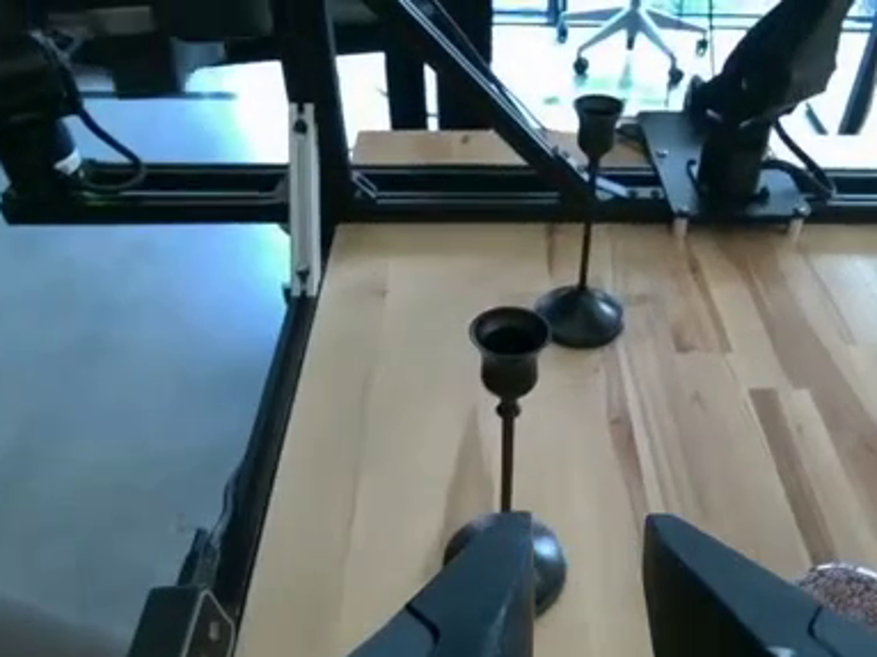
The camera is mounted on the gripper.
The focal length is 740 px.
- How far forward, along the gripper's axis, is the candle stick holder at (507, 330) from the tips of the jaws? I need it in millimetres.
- ~199mm
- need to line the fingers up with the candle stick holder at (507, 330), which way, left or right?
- Left
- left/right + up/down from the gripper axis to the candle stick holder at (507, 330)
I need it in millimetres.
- 20mm left, 20mm down
